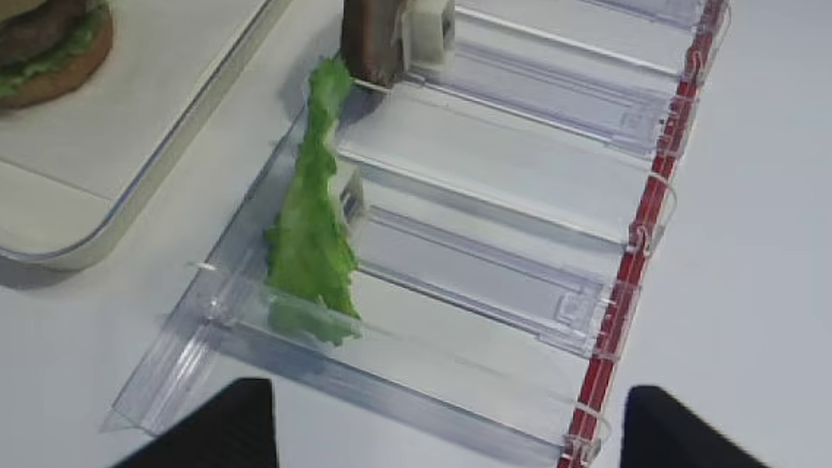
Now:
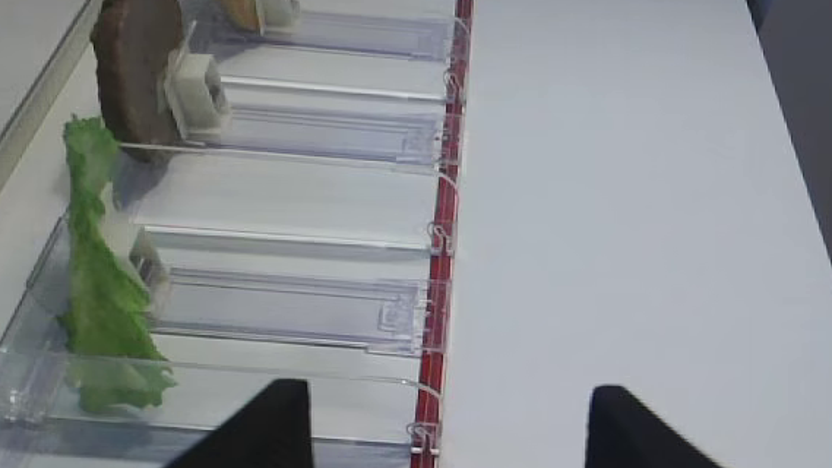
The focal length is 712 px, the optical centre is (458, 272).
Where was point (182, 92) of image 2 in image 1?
[416, 25]
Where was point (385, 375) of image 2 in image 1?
[550, 369]
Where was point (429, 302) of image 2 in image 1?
[611, 303]
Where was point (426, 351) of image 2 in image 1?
[597, 355]
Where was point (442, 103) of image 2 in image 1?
[676, 79]
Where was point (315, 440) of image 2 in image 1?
[470, 416]
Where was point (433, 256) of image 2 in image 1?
[627, 254]
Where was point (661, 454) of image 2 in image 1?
on the gripper
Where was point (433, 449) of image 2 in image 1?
[583, 461]
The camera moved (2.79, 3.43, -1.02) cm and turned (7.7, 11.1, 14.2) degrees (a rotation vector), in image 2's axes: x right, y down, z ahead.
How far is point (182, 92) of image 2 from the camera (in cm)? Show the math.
Same point in image 1: (416, 25)
Lens distortion: small
Corrected for the turn = (416, 25) rotated by (-7.7, -11.1, -14.2) degrees = (231, 155)
Disparity in y = 155 − 92 = 63 px
Pixels from centre = 155 − 272 = -117 px
Depth = (focal length × move down − pixels from centre × move ahead) ÷ disparity = (712 × 3.43 − (-117) × (-1.02)) ÷ 63 = (2442.16 − 119.34) ÷ 63 = 2322.82 ÷ 63 = 36.9 cm
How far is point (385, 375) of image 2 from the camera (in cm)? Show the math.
Same point in image 1: (550, 369)
Lens distortion: small
Corrected for the turn = (550, 369) rotated by (-7.7, -11.1, -14.2) degrees = (447, 458)
Disparity in y = 458 − 375 = 83 px
Pixels from centre = 458 − 272 = 186 px
Depth = (focal length × move down − pixels from centre × move ahead) ÷ disparity = (712 × 3.43 − 186 × (-1.02)) ÷ 83 = (2442.16 − (-189.72)) ÷ 83 = 2631.88 ÷ 83 = 31.7 cm
